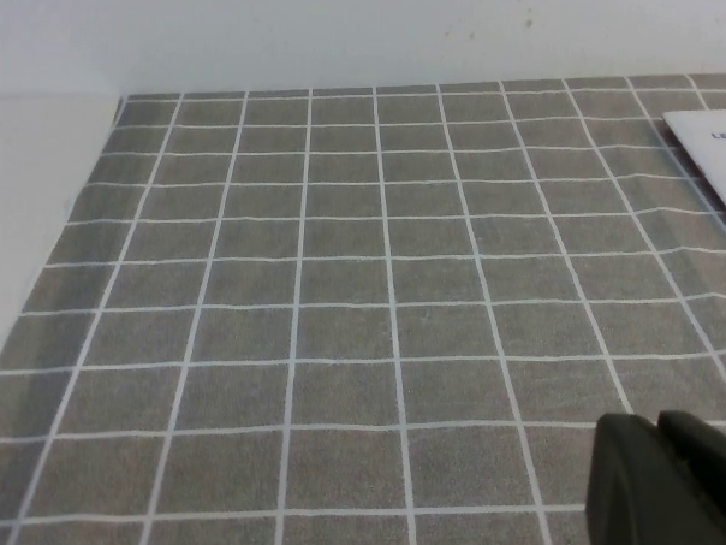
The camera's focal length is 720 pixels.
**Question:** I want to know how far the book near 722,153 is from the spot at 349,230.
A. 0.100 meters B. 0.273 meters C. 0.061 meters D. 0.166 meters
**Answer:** B

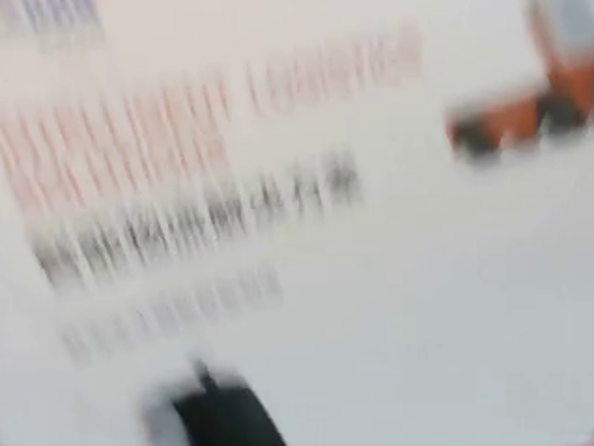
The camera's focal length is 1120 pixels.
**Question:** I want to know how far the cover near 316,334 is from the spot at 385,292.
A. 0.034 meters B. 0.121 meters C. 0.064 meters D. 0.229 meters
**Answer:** A

